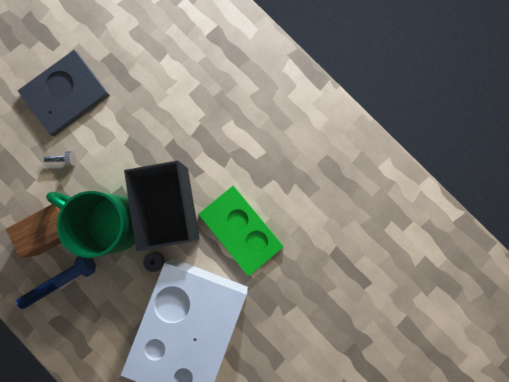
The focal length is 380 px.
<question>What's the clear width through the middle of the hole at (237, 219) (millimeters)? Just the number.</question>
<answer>28</answer>
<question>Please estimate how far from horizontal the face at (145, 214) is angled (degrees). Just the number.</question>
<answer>89</answer>
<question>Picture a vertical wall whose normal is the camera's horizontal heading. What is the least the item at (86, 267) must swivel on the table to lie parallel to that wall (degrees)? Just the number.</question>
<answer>31</answer>
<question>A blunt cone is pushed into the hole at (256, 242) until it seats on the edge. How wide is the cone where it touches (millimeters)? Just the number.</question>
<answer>30</answer>
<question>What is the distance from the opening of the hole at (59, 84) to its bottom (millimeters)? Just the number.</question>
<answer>4</answer>
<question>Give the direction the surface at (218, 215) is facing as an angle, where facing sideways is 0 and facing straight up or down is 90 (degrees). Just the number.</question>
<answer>90</answer>
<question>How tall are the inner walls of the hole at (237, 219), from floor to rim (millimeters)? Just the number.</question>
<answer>4</answer>
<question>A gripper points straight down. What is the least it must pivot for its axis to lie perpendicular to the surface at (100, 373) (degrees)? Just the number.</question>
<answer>0</answer>
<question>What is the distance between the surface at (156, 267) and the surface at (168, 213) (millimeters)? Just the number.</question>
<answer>70</answer>
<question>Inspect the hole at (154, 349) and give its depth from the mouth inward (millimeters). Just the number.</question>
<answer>7</answer>
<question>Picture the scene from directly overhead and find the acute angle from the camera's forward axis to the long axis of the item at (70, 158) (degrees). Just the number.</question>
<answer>88</answer>
